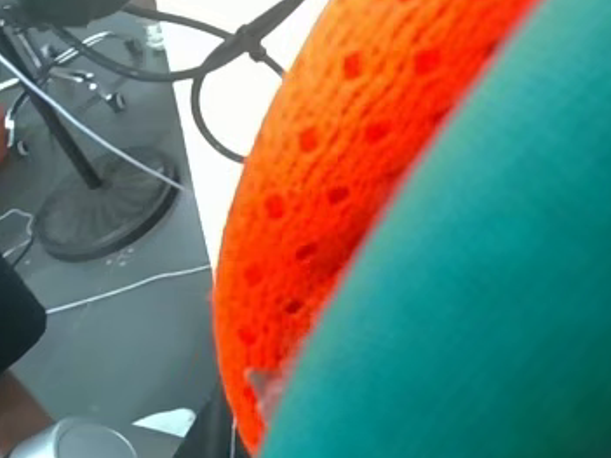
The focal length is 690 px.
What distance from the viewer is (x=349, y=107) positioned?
0.211 feet

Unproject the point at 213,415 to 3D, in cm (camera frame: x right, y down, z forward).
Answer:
(-1.1, 2.2, 7.7)

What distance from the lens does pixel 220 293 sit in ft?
0.228

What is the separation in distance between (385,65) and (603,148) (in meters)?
0.022

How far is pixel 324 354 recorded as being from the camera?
5.6 cm

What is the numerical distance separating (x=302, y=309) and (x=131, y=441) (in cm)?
41.9

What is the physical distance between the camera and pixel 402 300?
0.053 meters

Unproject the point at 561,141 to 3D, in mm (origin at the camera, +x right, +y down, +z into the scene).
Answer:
(18, -6, 50)

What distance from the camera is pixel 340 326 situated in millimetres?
56

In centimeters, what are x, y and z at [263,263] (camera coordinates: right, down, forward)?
(-0.4, 0.3, 6.7)

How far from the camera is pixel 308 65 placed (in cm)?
6.4

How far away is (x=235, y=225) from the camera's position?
67mm

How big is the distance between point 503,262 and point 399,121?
0.019m

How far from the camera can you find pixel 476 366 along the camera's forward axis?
0.051 m

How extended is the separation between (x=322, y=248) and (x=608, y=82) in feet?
0.093

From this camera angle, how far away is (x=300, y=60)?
64 mm
